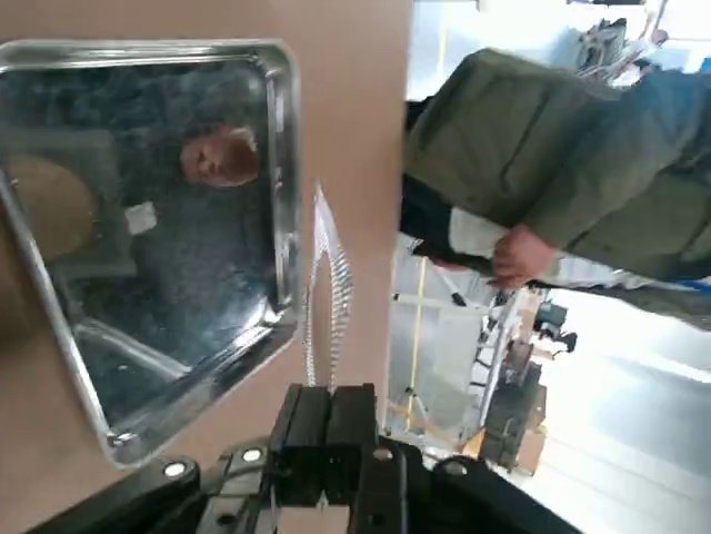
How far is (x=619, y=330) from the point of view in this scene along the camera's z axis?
5.086 metres

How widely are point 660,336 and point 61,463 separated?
603.5cm

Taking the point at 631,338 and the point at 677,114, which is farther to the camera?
the point at 631,338

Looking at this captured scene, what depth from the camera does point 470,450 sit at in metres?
2.610

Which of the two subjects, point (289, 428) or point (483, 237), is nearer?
point (289, 428)

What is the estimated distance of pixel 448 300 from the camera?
251.7 cm

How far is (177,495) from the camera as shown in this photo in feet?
0.294

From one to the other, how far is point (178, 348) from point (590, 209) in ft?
1.791

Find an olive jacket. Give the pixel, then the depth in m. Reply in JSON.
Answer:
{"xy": [533, 168], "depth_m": 0.652}

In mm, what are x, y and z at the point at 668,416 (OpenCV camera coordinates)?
(3156, 1480, 4344)

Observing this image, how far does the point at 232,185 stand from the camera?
1.064ft

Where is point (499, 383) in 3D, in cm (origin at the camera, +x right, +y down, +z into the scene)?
(85.3, 67.8, 260.3)

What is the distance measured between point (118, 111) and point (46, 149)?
4.3 centimetres

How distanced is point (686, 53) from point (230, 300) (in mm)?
6435

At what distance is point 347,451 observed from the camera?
109 mm

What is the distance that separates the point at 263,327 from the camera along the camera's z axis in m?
0.408

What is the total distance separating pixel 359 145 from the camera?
1.522ft

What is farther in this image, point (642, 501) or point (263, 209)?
point (642, 501)
